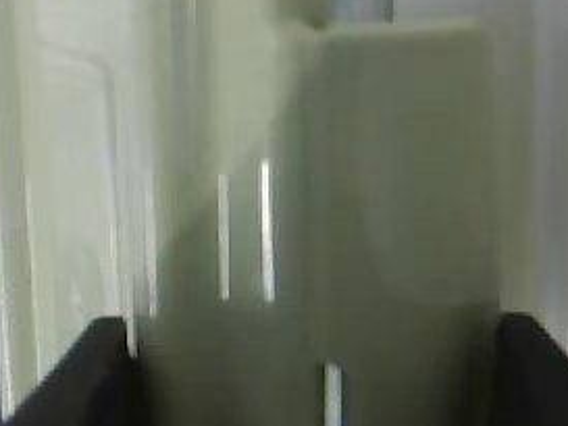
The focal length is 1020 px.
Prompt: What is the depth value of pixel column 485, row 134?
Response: 0.095m

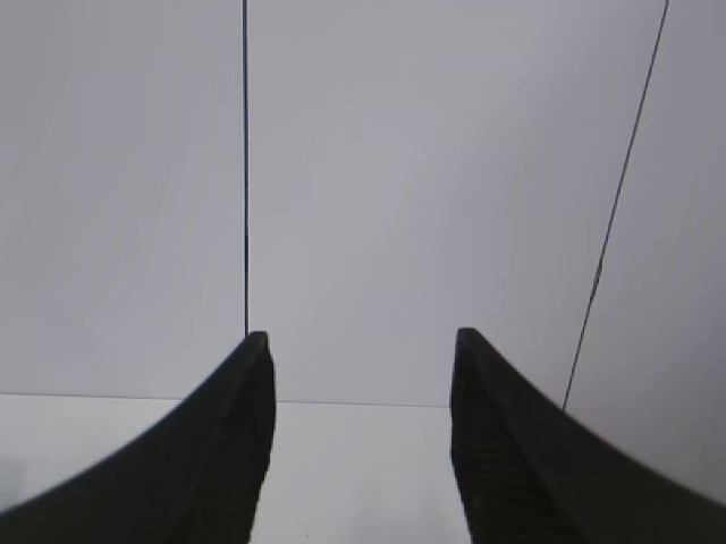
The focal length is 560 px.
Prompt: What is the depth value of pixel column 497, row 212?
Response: 0.597m

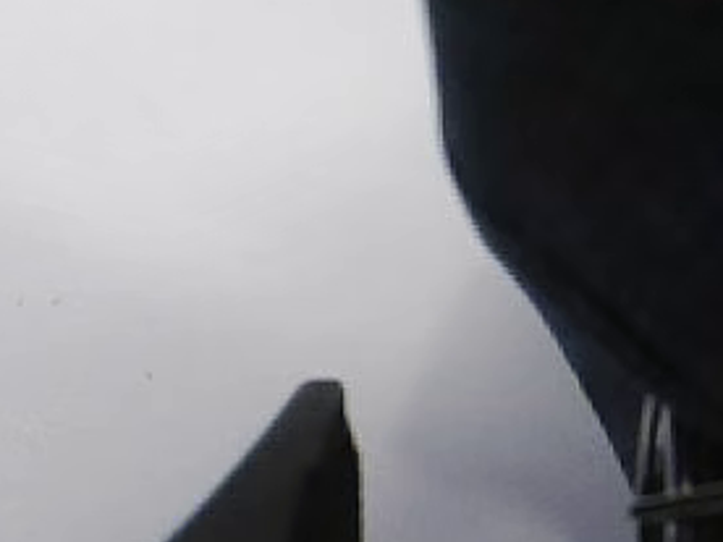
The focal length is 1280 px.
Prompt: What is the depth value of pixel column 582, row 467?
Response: 0.167m

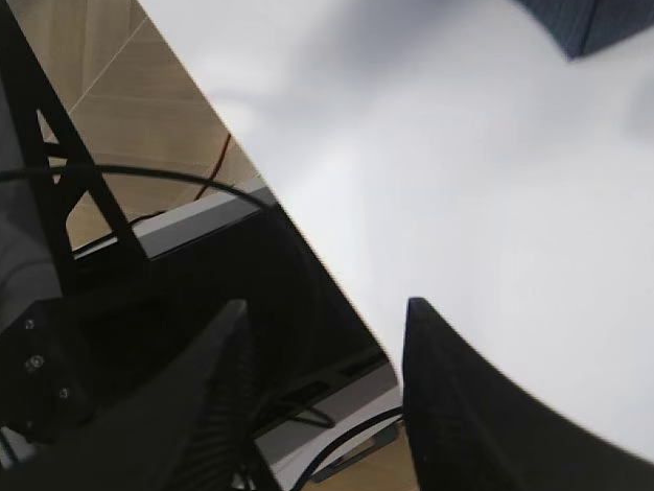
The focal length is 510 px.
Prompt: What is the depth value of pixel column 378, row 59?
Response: 0.306m

